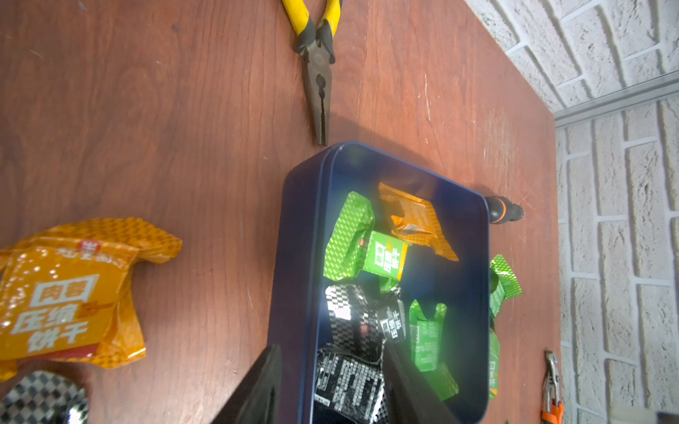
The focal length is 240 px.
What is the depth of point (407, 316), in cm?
21.8
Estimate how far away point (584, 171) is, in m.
0.581
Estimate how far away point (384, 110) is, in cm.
24.3
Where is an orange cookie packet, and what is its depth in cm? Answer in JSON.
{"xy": [67, 308], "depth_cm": 9.2}
